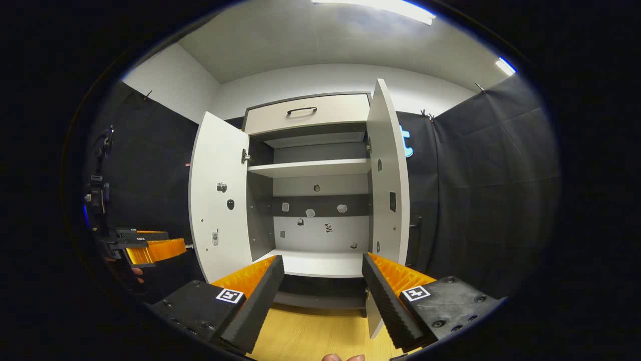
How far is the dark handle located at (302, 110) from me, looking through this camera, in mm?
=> 468 millimetres
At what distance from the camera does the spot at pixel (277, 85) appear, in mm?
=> 1077 millimetres
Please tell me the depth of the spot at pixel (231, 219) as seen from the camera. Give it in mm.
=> 380 millimetres
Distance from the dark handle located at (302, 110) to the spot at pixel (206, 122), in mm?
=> 303 millimetres
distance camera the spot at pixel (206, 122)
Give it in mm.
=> 276 millimetres
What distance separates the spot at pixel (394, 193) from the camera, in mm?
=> 224 millimetres
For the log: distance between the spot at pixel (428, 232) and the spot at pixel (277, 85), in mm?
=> 1697 millimetres
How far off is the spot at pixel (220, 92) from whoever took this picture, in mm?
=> 1109 millimetres
